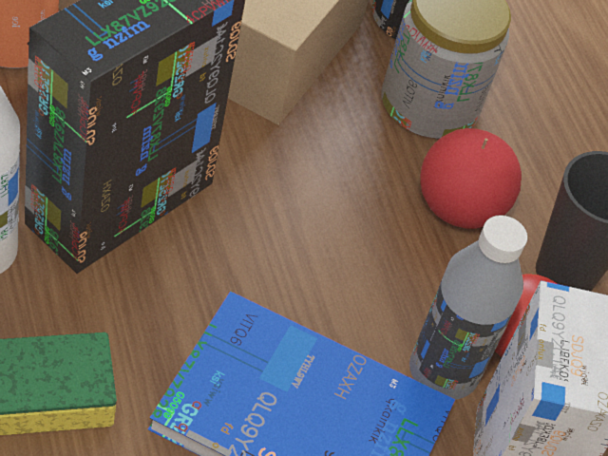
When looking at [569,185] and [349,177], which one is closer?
[569,185]

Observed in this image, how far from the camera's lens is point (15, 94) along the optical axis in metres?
1.20

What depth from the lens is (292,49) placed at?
1156 mm

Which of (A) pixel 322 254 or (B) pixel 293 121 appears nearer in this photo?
(A) pixel 322 254

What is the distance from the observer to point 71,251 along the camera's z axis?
1.08 metres

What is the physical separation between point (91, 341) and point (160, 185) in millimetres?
145

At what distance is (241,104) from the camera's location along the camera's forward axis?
1.23 m

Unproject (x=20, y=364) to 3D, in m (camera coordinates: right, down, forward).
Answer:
(-0.196, 0.094, 1.001)

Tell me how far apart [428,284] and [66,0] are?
0.40 metres

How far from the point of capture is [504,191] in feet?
3.75

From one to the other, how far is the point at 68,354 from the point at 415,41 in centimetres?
38.5

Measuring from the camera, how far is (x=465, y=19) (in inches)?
46.02

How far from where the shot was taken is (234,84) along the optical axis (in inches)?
47.92

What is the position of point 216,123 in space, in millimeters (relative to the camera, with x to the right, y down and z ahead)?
(-67, -80, 1106)

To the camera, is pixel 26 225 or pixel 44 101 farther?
pixel 26 225

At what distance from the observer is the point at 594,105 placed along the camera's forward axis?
1.30 m

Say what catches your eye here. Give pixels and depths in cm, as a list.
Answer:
- cup [577, 229]: 109.0 cm
- bottle [470, 310]: 99.5 cm

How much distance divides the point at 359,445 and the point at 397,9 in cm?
43.2
